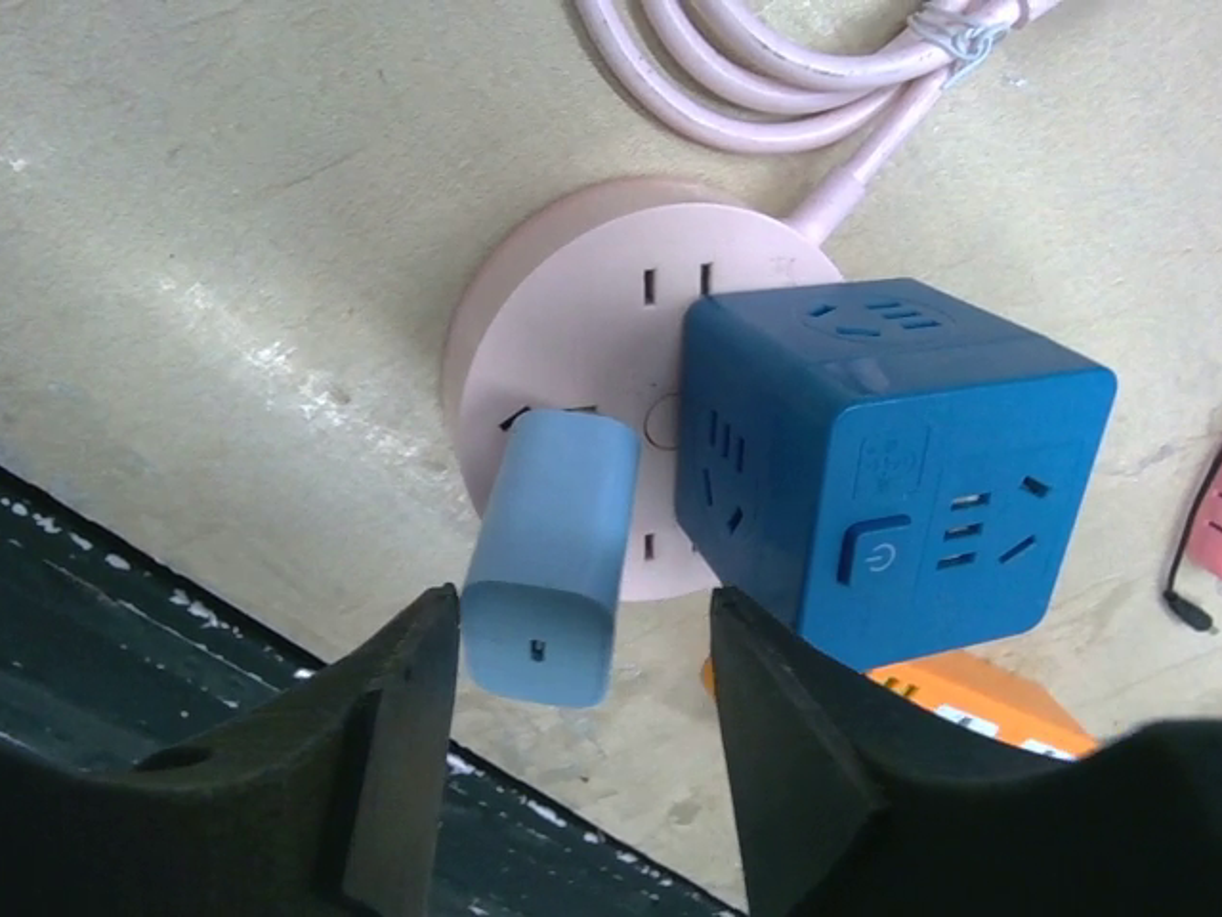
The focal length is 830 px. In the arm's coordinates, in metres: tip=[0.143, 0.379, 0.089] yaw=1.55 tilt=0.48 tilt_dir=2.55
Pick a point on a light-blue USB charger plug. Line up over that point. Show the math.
Light-blue USB charger plug: pixel (550, 545)
Going straight down, the gripper lands at: (587, 616)
Offset right in the picture ≈ -0.006 m
Offset up in the picture ≈ 0.013 m
Picture right, in the arm's axes = (cos(yaw), sin(yaw)) = (cos(1.55), sin(1.55)) = (0.021, 1.000)
Picture up, in the arm's axes = (-sin(yaw), cos(yaw)) = (-1.000, 0.021)
Move = offset right * picture right + offset up * picture up = -0.006 * (0.021, 1.000) + 0.013 * (-1.000, 0.021) = (-0.013, -0.006) m
New position = tip + move = (0.143, 0.379) + (-0.013, -0.006) = (0.130, 0.373) m
Distance to move = sqrt((-0.013)^2 + (-0.006)^2) = 0.014 m
Lined up before the move (within 0.02 m)? 0.014 < 0.02, so yes
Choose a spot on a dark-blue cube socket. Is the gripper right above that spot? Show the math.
Dark-blue cube socket: pixel (894, 421)
Going straight down, the gripper lands at: (587, 616)
Offset right in the picture ≈ 0.048 m
Offset up in the picture ≈ 0.036 m
Picture right, in the arm's axes = (cos(yaw), sin(yaw)) = (cos(1.55), sin(1.55)) = (0.021, 1.000)
Picture up, in the arm's axes = (-sin(yaw), cos(yaw)) = (-1.000, 0.021)
Move = offset right * picture right + offset up * picture up = 0.048 * (0.021, 1.000) + 0.036 * (-1.000, 0.021) = (-0.035, 0.049) m
New position = tip + move = (0.143, 0.379) + (-0.035, 0.049) = (0.108, 0.428) m
Distance to move = sqrt((-0.035)^2 + 0.049^2) = 0.060 m
Lined up (within 0.02 m)? 0.060 >= 0.02, so no
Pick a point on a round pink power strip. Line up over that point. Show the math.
Round pink power strip: pixel (585, 287)
Going straight down, the gripper lands at: (587, 616)
Offset right in the picture ≈ 0.012 m
Offset up in the picture ≈ 0.048 m
Picture right, in the arm's axes = (cos(yaw), sin(yaw)) = (cos(1.55), sin(1.55)) = (0.021, 1.000)
Picture up, in the arm's axes = (-sin(yaw), cos(yaw)) = (-1.000, 0.021)
Move = offset right * picture right + offset up * picture up = 0.012 * (0.021, 1.000) + 0.048 * (-1.000, 0.021) = (-0.048, 0.013) m
New position = tip + move = (0.143, 0.379) + (-0.048, 0.013) = (0.095, 0.392) m
Distance to move = sqrt((-0.048)^2 + 0.013^2) = 0.050 m
Lined up before the move (within 0.02 m)? 0.050 >= 0.02, so no
